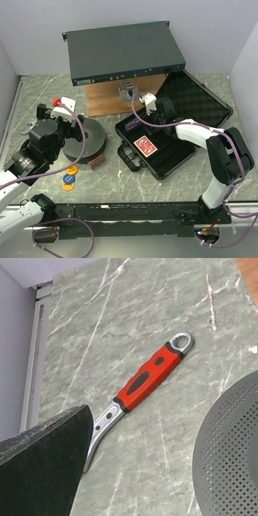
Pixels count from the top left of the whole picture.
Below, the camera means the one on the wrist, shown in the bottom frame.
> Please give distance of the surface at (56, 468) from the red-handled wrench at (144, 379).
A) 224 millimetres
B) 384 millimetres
B
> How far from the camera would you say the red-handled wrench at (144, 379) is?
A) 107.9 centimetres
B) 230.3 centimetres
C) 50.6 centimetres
C
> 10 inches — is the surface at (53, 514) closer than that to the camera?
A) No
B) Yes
B
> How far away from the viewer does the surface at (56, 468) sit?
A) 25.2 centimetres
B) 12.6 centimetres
B
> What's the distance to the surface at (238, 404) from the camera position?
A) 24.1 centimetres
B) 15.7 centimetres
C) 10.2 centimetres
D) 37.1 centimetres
D
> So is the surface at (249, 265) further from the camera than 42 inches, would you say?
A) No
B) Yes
A
